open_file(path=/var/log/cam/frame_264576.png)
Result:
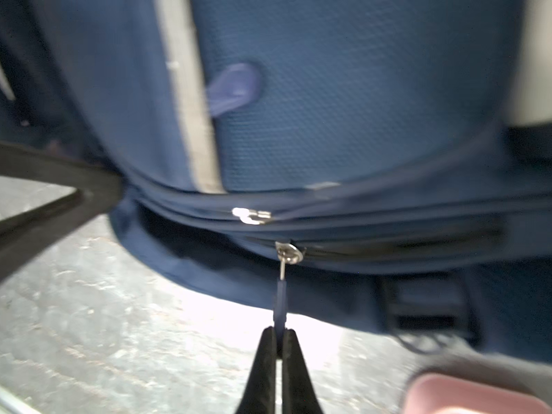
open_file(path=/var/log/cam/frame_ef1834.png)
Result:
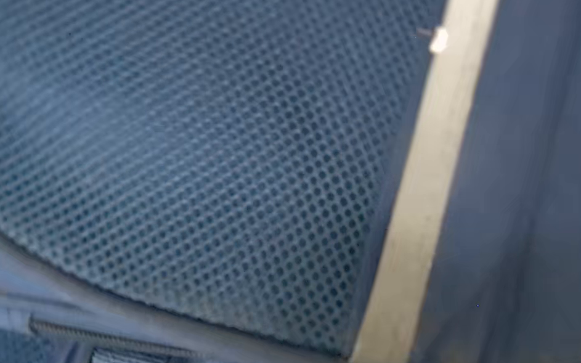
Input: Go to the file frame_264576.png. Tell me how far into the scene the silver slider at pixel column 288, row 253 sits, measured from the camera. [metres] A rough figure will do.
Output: 0.12 metres.
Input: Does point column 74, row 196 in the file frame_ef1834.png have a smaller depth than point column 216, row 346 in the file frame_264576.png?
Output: Yes.
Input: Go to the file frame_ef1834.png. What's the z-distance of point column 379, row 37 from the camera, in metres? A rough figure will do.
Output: 0.08 metres.
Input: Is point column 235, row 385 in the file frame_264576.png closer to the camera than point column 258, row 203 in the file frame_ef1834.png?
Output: No.
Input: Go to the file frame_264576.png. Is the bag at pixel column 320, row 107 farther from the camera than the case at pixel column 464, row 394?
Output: No.
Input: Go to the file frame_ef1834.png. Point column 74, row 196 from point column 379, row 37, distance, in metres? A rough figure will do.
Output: 0.07 metres.
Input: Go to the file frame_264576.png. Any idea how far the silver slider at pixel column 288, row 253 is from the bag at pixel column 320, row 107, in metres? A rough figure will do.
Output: 0.07 metres.
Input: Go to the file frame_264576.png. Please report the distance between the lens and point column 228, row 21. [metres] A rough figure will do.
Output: 0.07 metres.
